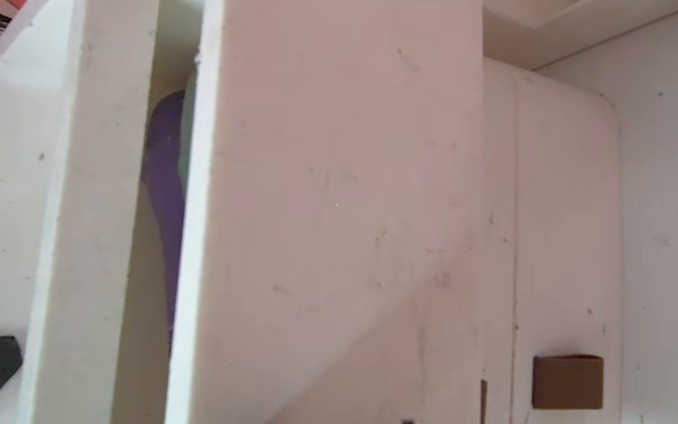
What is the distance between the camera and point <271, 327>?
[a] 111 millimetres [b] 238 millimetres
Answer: a
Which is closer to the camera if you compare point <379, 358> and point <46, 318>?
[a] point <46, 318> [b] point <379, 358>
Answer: b
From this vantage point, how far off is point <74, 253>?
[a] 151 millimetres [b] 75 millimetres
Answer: a
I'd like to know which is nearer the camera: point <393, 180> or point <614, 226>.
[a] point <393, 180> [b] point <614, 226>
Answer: a
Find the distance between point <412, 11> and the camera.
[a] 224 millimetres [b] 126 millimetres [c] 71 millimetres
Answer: b
